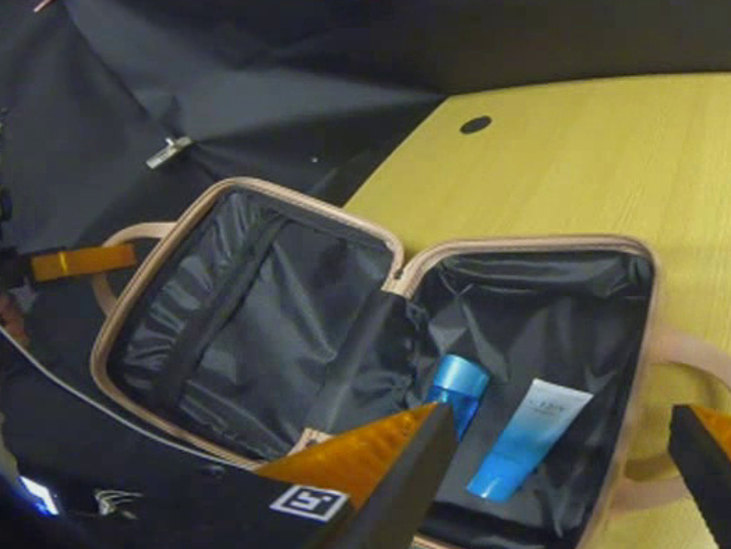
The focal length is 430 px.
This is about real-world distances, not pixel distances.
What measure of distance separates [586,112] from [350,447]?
1.874ft

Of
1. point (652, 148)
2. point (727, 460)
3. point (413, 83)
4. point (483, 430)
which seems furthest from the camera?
point (413, 83)

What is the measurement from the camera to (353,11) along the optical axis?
1.766 ft

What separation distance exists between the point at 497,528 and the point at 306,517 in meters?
0.228

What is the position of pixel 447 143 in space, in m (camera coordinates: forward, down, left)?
(0.665, -0.246, -0.123)

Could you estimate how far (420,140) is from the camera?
72.9 centimetres

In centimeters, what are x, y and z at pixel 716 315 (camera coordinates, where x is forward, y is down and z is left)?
(23.9, 3.8, -26.2)

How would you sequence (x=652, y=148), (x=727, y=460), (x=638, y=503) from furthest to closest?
(x=652, y=148)
(x=638, y=503)
(x=727, y=460)

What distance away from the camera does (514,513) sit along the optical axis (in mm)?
240

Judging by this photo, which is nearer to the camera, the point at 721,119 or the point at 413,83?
the point at 721,119

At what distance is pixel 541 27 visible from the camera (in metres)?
0.474

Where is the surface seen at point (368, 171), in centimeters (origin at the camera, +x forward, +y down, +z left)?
(83.1, -23.0, 0.4)

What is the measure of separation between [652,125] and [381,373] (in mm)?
447

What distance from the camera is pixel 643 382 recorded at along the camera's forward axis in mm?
197

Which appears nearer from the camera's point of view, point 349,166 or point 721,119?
point 721,119

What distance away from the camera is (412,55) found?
0.625 metres

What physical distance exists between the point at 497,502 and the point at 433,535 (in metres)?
0.058

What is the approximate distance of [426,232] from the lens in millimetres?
556

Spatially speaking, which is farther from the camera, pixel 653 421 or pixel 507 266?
pixel 507 266

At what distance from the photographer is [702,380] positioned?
0.215 m

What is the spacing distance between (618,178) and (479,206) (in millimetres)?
180

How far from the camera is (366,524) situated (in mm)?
79

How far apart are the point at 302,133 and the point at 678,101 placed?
2.021 ft
